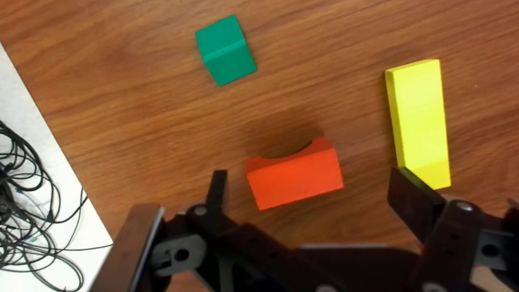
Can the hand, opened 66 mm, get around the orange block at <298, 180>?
Yes

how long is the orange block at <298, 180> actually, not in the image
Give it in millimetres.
61 mm

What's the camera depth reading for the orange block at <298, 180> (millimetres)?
200 mm

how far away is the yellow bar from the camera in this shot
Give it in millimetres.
198 mm

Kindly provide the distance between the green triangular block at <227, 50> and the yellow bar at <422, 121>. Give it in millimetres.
136 mm

